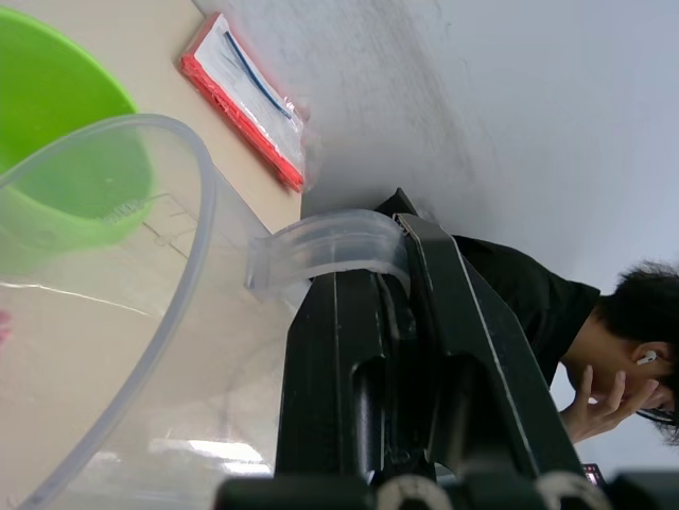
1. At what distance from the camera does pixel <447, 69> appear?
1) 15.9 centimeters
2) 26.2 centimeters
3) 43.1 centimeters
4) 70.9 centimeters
4
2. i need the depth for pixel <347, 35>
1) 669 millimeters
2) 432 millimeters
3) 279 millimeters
1
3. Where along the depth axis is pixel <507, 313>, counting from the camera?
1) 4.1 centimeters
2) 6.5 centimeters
2
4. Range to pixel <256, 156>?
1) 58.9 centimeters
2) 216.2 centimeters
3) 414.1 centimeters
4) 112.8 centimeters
1
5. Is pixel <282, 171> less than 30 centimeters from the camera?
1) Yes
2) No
2
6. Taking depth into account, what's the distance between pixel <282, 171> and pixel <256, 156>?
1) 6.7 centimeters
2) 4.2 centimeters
2
